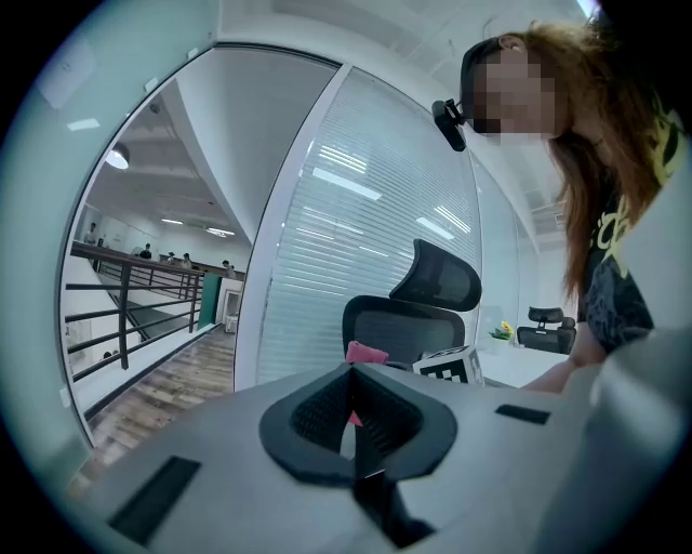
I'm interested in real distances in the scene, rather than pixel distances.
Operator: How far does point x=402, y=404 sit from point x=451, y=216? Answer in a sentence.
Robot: I'd say 94.7 cm.
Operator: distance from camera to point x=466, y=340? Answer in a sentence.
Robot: Point x=466, y=340 sits about 75.0 cm away.
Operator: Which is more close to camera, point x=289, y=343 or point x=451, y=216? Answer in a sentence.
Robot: Point x=289, y=343 is in front.
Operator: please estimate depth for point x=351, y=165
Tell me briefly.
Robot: Depth: 52.4 cm.
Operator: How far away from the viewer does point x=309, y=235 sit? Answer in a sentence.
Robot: The camera is 44.6 cm from point x=309, y=235.
